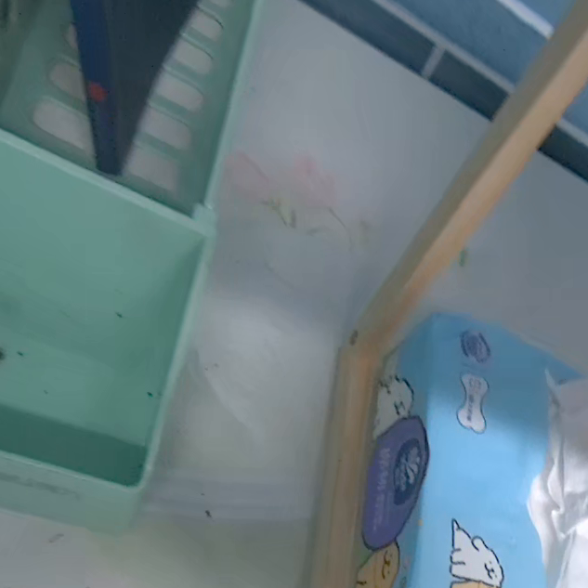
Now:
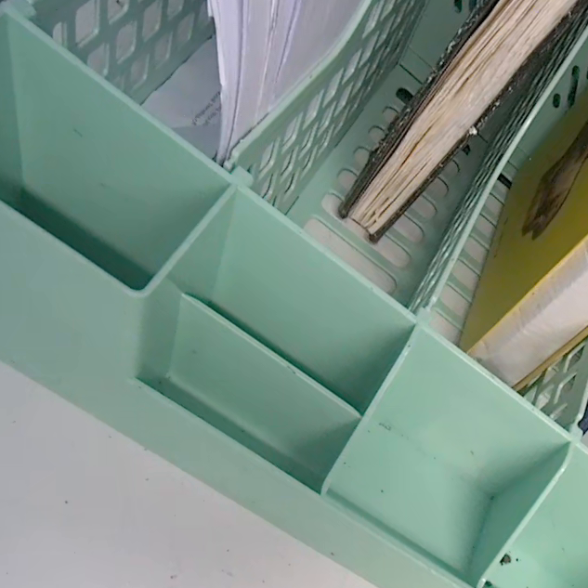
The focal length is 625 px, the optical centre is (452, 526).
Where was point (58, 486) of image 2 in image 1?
out of view
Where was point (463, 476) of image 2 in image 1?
out of view
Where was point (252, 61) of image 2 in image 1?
out of view
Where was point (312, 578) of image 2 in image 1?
out of view
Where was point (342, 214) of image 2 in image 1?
out of view
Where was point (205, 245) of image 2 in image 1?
out of view
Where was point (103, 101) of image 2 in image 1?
out of view
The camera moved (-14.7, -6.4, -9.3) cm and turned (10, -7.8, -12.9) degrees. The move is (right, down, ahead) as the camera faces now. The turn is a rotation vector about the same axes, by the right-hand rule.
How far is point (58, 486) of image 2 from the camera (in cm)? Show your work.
Same point in image 1: out of view, so can't triangulate
Depth by eye: about 25.0 cm
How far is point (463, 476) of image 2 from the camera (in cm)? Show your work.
Same point in image 1: out of view, so can't triangulate
Depth by eye: about 31.1 cm
